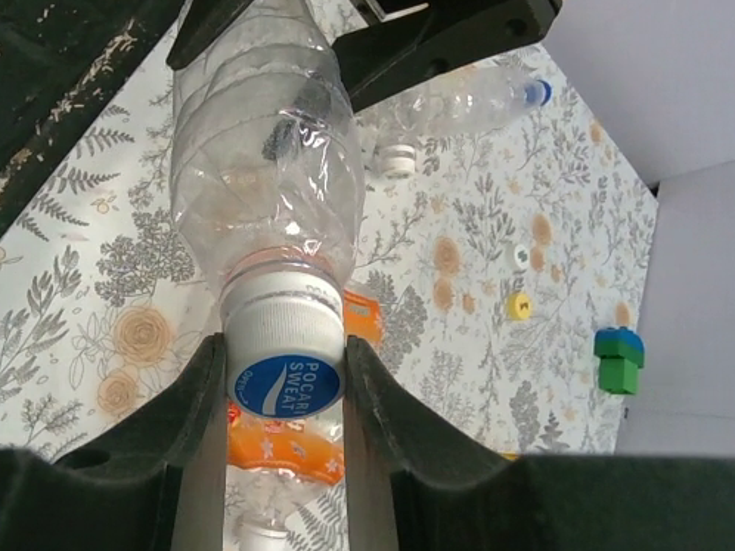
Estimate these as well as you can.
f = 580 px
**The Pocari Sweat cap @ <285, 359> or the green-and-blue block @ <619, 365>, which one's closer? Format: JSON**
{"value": "Pocari Sweat cap"}

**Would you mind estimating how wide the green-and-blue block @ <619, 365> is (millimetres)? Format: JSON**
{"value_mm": 54}

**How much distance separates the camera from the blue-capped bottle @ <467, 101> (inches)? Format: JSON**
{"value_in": 21.5}

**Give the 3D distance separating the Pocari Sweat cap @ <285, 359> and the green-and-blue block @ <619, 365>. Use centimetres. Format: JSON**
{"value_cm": 71.0}

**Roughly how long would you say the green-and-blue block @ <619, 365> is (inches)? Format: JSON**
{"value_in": 3.1}

